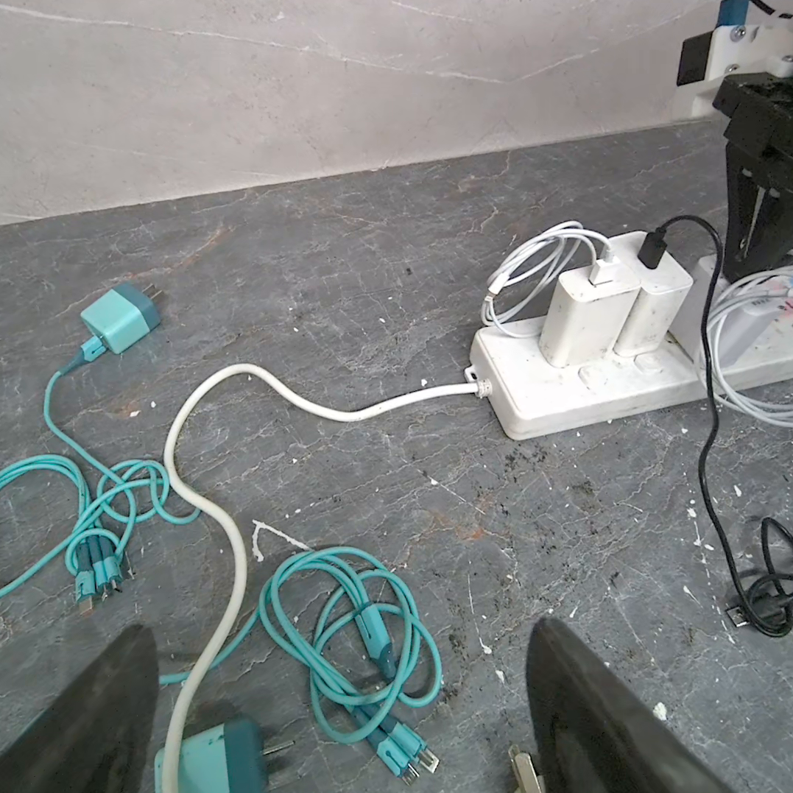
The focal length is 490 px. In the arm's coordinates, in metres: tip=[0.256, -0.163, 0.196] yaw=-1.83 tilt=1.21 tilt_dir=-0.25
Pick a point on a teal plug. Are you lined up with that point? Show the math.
Teal plug: at (226, 774)
Going straight down, the gripper lands at: (352, 779)
Error right in the image: about -0.055 m
Error up in the image: about -0.001 m
Image right, in the arm's axes = (cos(yaw), sin(yaw)) = (cos(-1.83), sin(-1.83)) = (-0.256, -0.967)
Image up, in the arm's axes = (-sin(yaw), cos(yaw)) = (0.967, -0.256)
Move = error right * image right + error up * image up = -0.055 * (-0.256, -0.967) + (-0.001) * (0.967, -0.256) = (0.013, 0.053) m
Goal = tip + move = (0.256, -0.163) + (0.013, 0.053) = (0.269, -0.110) m
Distance to move = sqrt(0.013^2 + 0.053^2) = 0.055 m
Lined up (within 0.02 m)? 0.055 >= 0.02, so no
